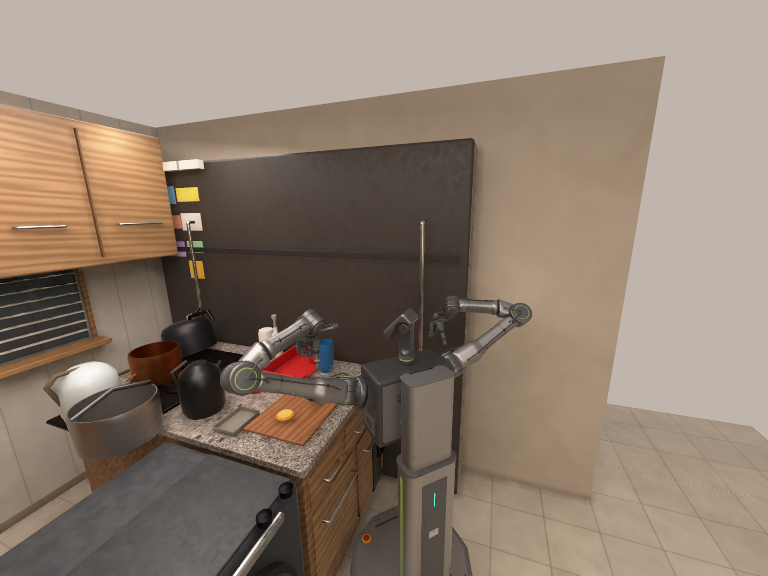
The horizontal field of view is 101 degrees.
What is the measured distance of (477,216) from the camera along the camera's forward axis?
1.973 metres

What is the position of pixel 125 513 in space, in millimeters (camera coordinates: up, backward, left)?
(-813, -1144, 933)

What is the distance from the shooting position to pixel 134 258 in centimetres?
218.4

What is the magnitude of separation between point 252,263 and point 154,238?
0.728m

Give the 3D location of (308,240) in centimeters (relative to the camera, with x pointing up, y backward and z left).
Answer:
(31.7, -211.6, 50.4)

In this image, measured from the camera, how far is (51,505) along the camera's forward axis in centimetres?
215.0

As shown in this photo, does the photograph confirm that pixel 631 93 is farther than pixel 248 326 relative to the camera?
No

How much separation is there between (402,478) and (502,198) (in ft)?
5.177

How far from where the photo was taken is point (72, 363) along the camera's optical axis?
7.366 feet

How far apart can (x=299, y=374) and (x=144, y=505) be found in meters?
0.941

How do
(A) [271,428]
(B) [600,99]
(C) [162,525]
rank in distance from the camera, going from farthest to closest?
1. (B) [600,99]
2. (A) [271,428]
3. (C) [162,525]

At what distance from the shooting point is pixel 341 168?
1927 mm

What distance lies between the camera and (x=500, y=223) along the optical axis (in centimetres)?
193.8

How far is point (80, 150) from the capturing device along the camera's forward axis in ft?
6.071

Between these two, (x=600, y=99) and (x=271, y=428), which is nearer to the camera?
(x=271, y=428)

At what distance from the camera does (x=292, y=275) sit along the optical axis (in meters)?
2.222

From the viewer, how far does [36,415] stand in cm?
208.3

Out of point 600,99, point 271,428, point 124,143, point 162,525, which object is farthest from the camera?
point 124,143

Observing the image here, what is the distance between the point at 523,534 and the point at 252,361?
1987 millimetres

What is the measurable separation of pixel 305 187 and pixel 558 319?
178.7 cm

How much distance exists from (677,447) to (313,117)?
12.569 ft

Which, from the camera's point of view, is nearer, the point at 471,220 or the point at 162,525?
the point at 162,525

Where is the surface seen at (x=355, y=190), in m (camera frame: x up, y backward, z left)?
(0.593, -1.928, 0.173)
